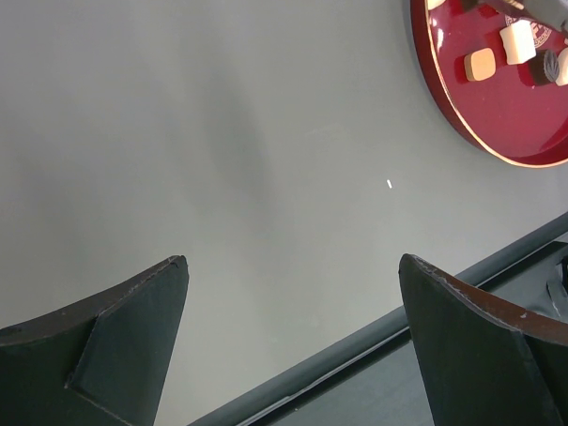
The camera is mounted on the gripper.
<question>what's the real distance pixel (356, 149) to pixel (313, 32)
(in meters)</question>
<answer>0.097 meters</answer>
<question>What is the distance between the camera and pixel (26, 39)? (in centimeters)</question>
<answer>21.9 centimeters</answer>
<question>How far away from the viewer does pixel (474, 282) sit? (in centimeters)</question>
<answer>39.5 centimeters</answer>
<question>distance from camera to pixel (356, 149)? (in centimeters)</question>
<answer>30.8 centimeters</answer>
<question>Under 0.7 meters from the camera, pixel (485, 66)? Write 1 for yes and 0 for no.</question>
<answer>1</answer>
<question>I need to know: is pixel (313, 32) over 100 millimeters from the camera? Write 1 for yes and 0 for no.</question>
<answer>1</answer>
